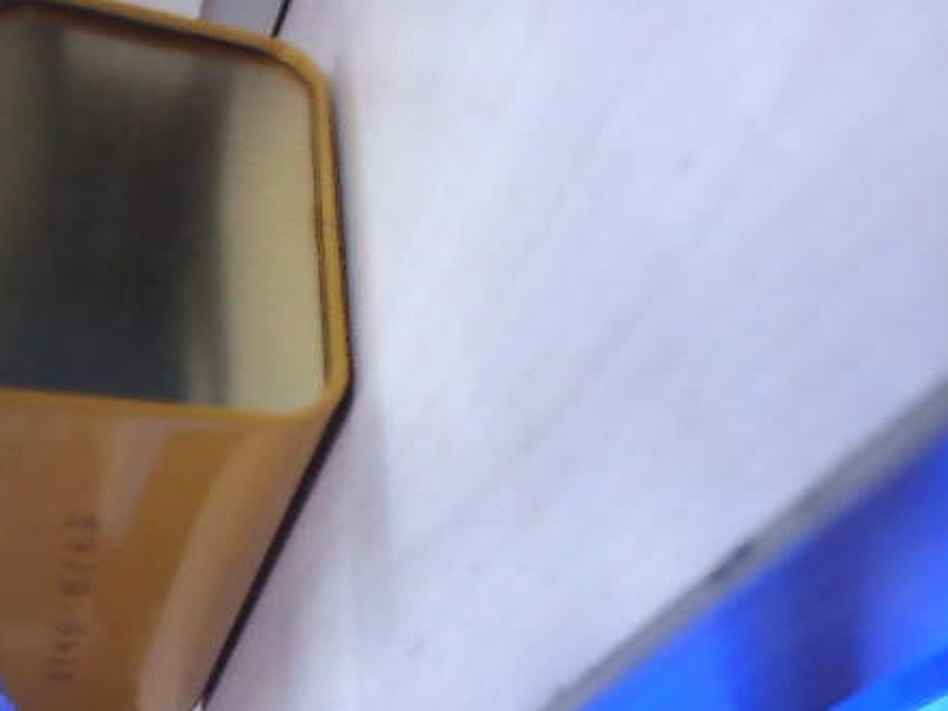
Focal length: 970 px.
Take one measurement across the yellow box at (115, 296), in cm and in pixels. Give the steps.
True span ≈ 13.4 cm
Endpoints: (19, 707), (181, 19)
Span in pixels = √((181 - 19)² + (707 - 19)²) = 707 px
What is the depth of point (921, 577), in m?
0.057
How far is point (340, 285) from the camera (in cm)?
14.7
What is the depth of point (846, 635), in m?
0.062
